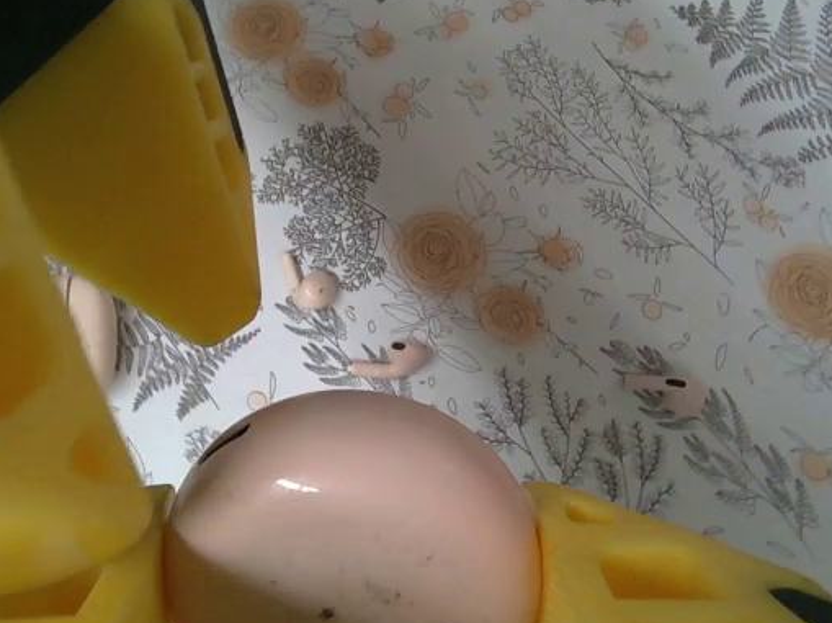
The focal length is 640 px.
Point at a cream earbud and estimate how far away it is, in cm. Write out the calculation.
Location: (409, 354)
Edge pixels: (362, 377), (425, 347)
Span in pixels = √((425 − 362)² + (377 − 347)²) = 70 px
Real span ≈ 2.9 cm
Depth = focal length × real span ÷ span in pixels = 640 × 2.9 ÷ 70 = 26.5 cm
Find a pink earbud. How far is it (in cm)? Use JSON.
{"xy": [685, 394], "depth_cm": 27.3}
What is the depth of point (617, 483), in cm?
26.1
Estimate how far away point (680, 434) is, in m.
0.268
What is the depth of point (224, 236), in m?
0.114
